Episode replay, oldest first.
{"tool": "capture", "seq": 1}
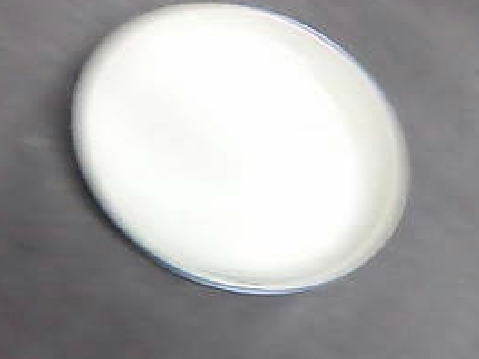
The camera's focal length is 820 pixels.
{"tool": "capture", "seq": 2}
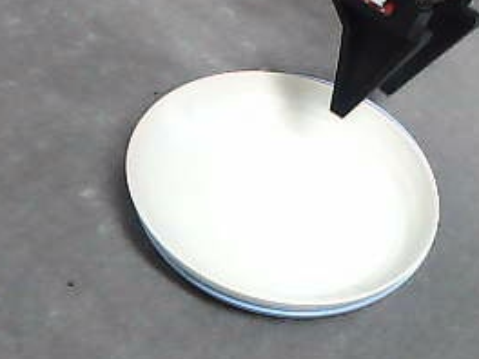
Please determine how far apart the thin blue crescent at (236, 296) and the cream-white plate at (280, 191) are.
About 8.9 centimeters.
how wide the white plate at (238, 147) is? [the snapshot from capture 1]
Probably around 20.8 centimeters.
